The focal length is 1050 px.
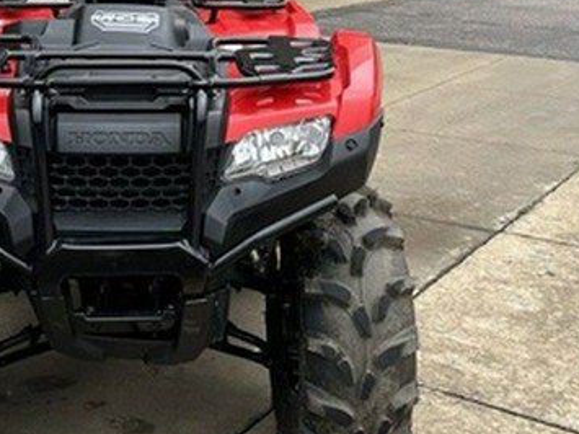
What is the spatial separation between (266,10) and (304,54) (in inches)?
29.9

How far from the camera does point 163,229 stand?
2.24m

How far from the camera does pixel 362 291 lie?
253 cm

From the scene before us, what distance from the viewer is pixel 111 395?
3.17 m

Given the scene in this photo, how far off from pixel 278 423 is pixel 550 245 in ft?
7.05

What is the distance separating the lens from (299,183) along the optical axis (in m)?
2.35

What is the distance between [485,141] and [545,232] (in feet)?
5.73

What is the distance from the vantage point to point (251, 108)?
2.36 metres

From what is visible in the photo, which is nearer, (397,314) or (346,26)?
(397,314)

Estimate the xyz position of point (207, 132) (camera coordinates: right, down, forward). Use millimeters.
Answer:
(-174, -179, 2223)

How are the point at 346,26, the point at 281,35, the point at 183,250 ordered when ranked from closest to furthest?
the point at 183,250 → the point at 281,35 → the point at 346,26

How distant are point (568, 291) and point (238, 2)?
70.0 inches

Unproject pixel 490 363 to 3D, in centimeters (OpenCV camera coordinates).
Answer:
(64, 47, 347)

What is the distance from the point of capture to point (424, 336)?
3.64 meters

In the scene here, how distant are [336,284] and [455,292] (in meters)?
1.62

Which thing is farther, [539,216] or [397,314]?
[539,216]

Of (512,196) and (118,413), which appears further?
(512,196)

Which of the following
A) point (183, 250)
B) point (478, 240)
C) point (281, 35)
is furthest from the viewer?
point (478, 240)

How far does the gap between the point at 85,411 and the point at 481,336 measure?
1399mm

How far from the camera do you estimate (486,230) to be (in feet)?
15.6

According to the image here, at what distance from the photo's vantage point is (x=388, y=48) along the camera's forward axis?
32.5 feet

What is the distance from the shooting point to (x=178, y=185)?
226 centimetres

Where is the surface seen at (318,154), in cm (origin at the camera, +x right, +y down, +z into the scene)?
(6, -14, 237)
